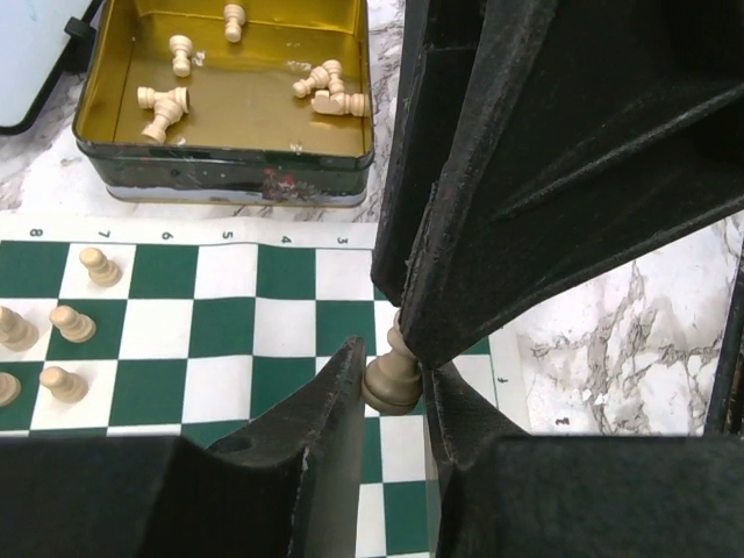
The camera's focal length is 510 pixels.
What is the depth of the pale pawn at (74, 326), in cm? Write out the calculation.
Actual span ~ 2.5 cm
Endpoints: (50, 313), (92, 336)
Span in the image = sqrt((92 - 50)**2 + (336 - 313)**2) = 48 px
Distance = focal length * actual span / span in the image = 510 * 2.5 / 48 = 26.6 cm
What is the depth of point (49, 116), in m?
0.337
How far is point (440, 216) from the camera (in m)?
0.097
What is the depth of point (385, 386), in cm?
12.3
